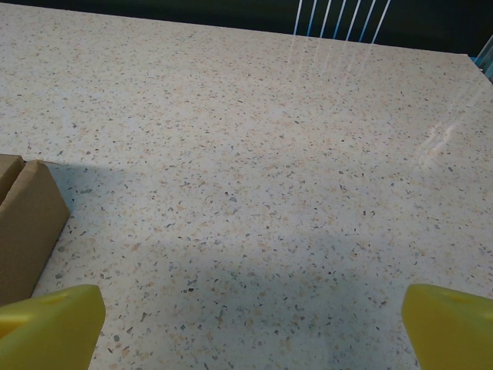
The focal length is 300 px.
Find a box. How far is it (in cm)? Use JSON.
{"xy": [33, 207], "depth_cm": 15.3}
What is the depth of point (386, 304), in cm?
17.5
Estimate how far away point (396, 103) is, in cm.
31.1
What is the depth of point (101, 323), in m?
0.09
